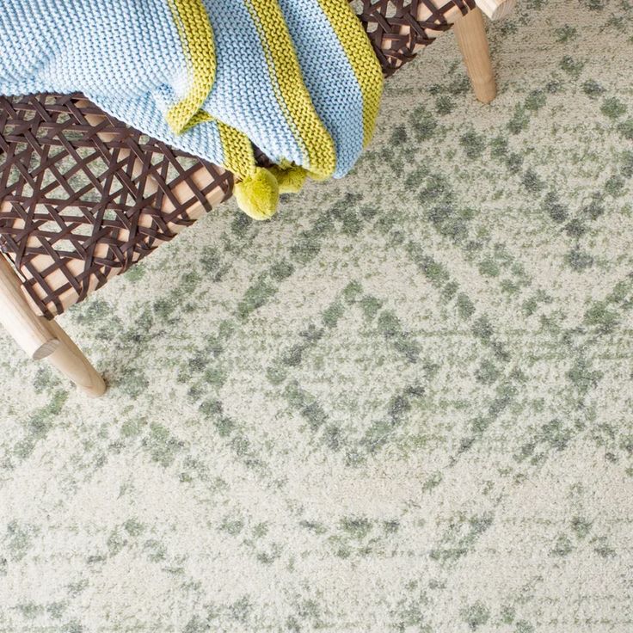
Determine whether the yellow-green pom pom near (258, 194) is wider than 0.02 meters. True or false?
True
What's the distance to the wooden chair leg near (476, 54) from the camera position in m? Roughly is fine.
1.6 meters
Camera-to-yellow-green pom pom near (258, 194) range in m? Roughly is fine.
1.3 meters
